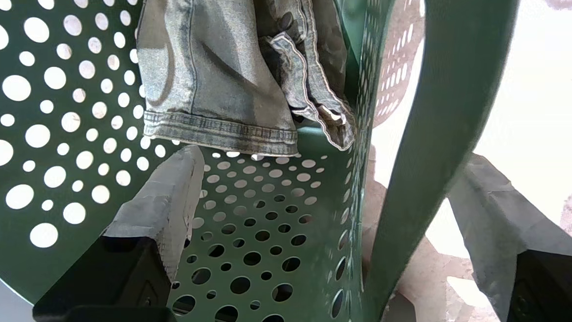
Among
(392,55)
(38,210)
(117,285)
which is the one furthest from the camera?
(392,55)

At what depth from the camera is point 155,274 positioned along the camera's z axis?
0.263 ft

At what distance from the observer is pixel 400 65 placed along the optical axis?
1.250 ft

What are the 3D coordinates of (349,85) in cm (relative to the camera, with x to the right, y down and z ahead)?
(7.8, -9.3, 38.7)

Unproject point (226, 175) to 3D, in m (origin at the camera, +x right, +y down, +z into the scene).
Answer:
(-0.079, 0.019, 0.421)

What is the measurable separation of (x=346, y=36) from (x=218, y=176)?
0.788 ft

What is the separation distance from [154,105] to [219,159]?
0.399 ft

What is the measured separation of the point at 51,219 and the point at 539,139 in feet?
1.770

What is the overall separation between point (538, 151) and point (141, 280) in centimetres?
47.3

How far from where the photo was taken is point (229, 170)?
427 millimetres

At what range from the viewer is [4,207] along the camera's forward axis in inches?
9.93

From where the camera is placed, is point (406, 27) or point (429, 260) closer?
point (406, 27)

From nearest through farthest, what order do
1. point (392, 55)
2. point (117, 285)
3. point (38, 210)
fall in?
point (117, 285), point (38, 210), point (392, 55)

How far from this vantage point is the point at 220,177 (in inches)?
16.45

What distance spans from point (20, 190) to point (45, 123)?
0.058m

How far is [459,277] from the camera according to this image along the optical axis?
505 millimetres

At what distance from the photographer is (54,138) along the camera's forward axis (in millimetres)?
278

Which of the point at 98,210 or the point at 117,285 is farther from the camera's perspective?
the point at 98,210

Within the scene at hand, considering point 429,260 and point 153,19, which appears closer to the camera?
point 153,19

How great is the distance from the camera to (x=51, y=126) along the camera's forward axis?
27.4 centimetres

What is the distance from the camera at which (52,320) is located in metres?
0.061

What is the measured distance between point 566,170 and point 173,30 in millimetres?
490

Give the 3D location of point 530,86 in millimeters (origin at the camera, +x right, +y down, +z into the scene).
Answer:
(284, -87, 356)
